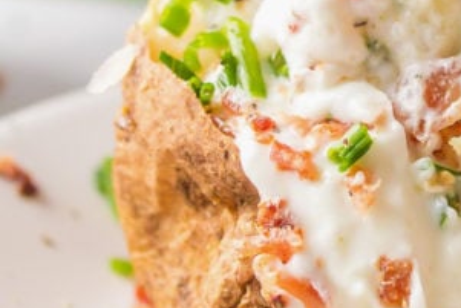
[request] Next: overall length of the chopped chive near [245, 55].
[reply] 1.2 cm
